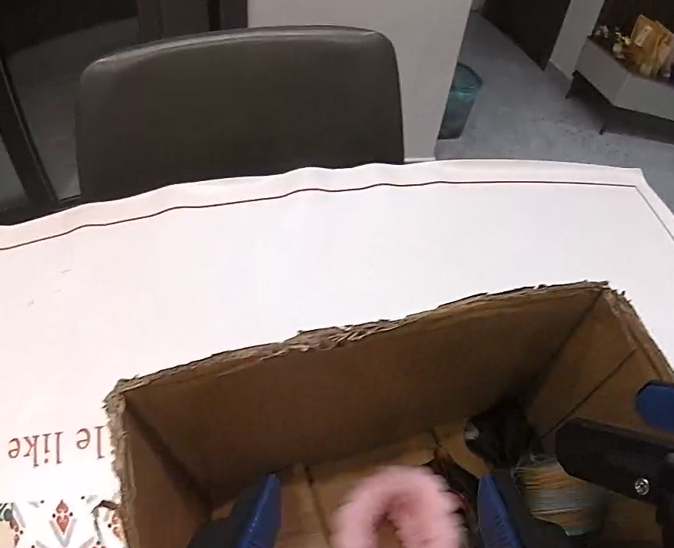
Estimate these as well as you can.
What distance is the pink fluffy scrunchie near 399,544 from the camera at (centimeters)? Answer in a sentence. In camera coordinates, the pink fluffy scrunchie near 399,544 has a depth of 23.8 cm.
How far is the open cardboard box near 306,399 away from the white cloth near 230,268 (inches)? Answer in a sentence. The open cardboard box near 306,399 and the white cloth near 230,268 are 8.3 in apart.
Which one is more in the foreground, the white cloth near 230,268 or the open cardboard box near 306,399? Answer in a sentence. For the white cloth near 230,268 versus the open cardboard box near 306,399, closer to the camera is the open cardboard box.
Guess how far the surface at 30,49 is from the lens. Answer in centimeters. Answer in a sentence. The z-distance from the camera to the surface at 30,49 is 248.2 cm.
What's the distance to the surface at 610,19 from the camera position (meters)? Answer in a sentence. The range from the camera to the surface at 610,19 is 1.878 m.
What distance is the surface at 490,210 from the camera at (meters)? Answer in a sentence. From the lens, the surface at 490,210 is about 0.462 m away.
